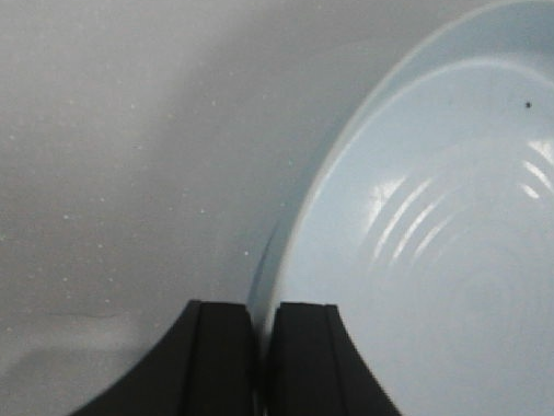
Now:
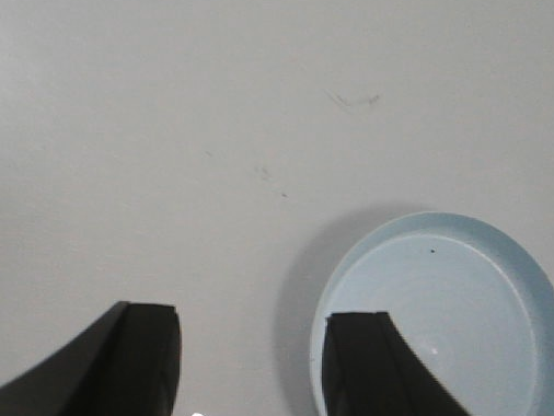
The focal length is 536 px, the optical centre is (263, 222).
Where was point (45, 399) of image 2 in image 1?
on the gripper
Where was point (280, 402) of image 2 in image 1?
hidden
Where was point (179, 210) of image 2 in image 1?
out of view
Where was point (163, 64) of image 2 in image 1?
out of view
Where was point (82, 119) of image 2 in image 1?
out of view
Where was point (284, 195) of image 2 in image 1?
out of view
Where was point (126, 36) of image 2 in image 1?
out of view
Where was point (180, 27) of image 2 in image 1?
out of view
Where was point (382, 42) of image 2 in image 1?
out of view
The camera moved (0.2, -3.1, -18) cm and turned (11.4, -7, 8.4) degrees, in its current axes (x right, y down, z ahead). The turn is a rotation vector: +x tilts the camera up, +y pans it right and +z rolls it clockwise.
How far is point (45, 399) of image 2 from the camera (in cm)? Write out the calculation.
Same point in image 1: it moves with the camera, so can't triangulate
Estimated depth ≈ 7.8 cm
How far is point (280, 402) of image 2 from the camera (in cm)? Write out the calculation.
Same point in image 1: hidden, so can't triangulate
Estimated depth ≈ 31.5 cm
